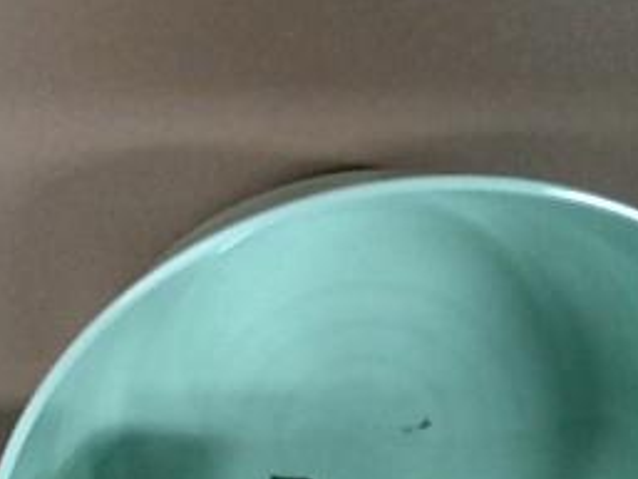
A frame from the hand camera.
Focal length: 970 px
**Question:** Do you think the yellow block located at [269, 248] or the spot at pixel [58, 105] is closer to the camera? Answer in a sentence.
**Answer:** I can't spot any yellow block.

**Question:** Is a bowl visible? (Y/N)
**Answer:** Y

